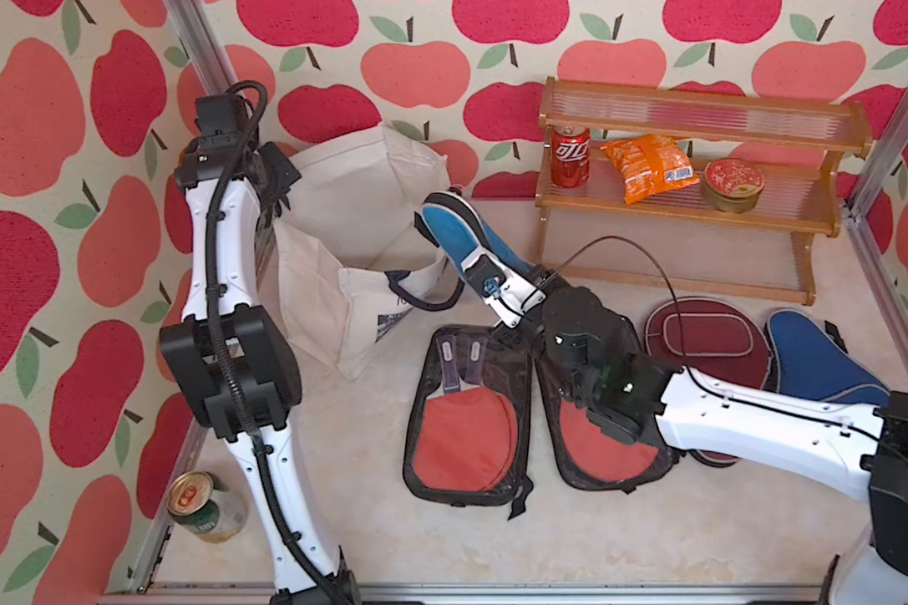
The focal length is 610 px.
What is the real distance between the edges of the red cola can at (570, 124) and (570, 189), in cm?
11.3
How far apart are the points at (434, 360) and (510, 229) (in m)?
0.33
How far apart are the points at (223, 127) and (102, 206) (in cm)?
20.3
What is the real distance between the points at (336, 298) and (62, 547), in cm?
42.1
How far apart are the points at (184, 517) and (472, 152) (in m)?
0.75
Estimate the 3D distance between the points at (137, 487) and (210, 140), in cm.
50.3
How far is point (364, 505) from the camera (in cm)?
86.5
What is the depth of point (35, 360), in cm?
67.9
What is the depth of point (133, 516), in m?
0.84
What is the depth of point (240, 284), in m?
0.59
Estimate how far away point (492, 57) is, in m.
1.04
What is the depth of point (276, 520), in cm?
61.9
